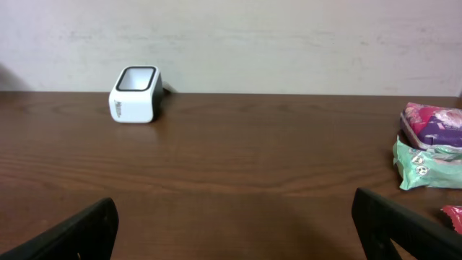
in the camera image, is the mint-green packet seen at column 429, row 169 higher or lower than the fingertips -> higher
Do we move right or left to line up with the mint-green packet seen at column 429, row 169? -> right
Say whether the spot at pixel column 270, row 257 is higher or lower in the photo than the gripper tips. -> lower
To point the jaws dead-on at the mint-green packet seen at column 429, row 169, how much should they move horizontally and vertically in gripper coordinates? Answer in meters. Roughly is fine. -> right: 0.27, down: 0.11
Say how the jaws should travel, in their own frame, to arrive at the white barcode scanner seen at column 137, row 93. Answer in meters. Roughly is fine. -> left: 0.18, down: 0.06, forward: 0.37
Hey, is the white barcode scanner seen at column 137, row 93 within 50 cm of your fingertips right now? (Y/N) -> Y
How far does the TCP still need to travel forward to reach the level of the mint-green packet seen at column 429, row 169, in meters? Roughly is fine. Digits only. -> 0.19
